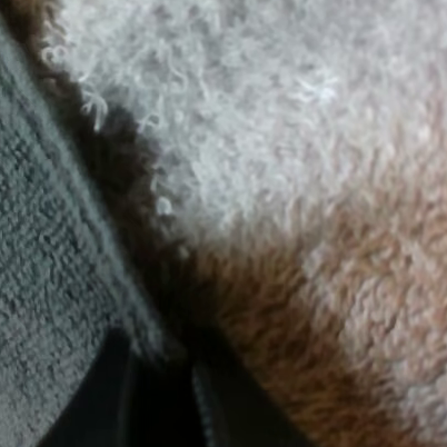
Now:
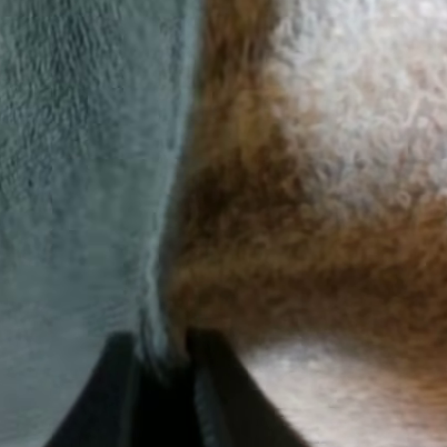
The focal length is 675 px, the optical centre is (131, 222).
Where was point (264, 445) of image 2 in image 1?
on the gripper
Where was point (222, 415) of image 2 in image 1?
on the gripper
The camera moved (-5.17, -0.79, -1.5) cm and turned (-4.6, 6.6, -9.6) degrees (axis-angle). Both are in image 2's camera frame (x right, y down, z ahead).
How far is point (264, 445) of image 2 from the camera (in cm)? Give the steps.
In image 1: it moves with the camera, so can't triangulate
Depth by eye ≈ 6.4 cm
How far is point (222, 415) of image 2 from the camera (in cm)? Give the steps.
In image 1: it moves with the camera, so can't triangulate
Depth by eye ≈ 7.0 cm
